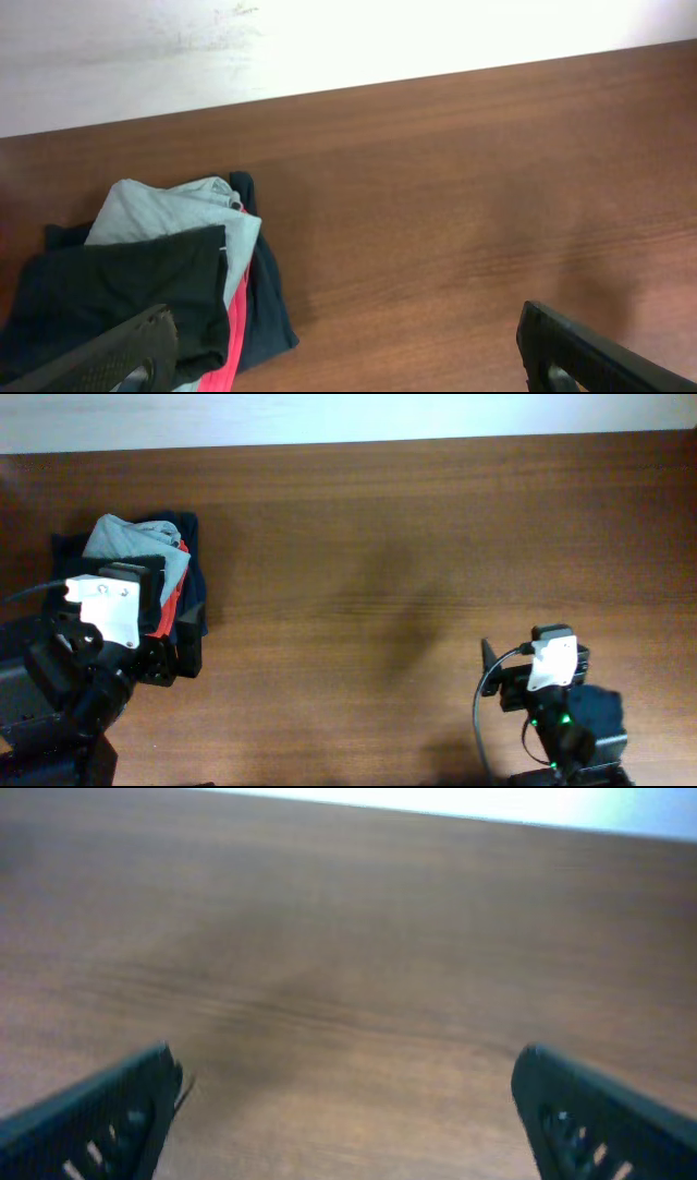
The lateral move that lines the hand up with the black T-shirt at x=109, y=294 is 9 in to the left.
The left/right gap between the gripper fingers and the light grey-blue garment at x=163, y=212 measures 8 in to the left.
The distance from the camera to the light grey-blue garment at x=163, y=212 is 15 in.
